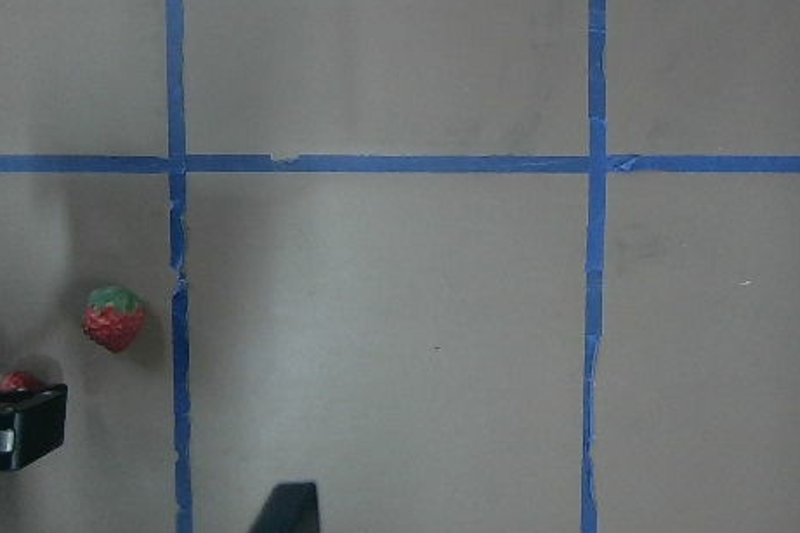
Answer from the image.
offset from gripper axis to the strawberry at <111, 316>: left by 23 cm, then down by 3 cm
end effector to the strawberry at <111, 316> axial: 28 cm
